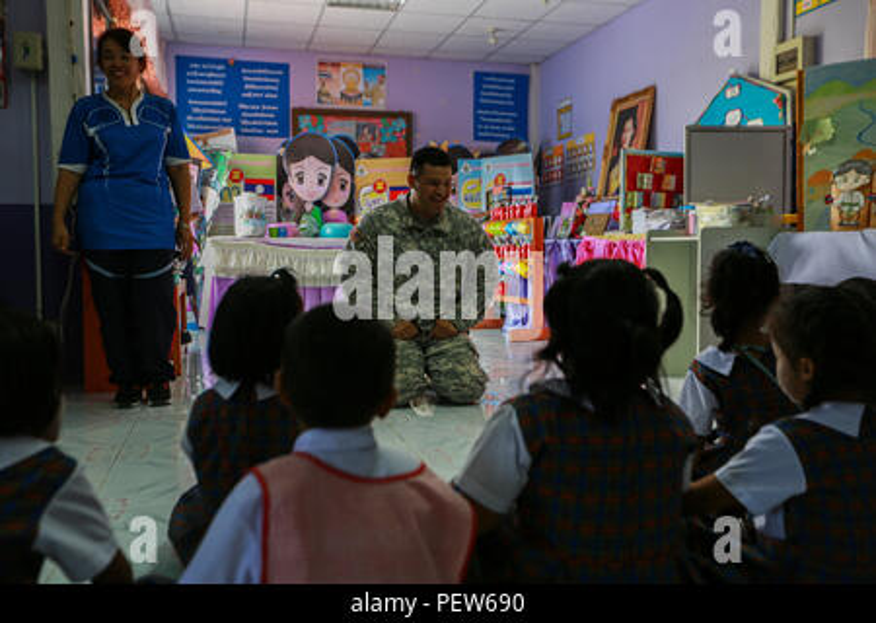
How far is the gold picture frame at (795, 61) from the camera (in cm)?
381.7
